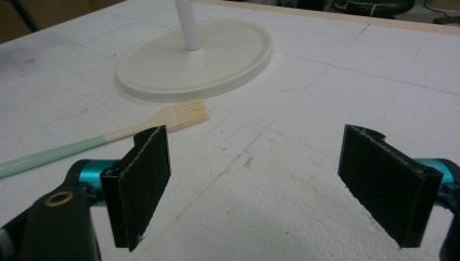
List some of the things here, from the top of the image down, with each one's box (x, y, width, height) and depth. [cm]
- white round stand: [116, 20, 156, 82]; 28.8 cm
- green pastry brush: [0, 100, 208, 78]; 22.0 cm

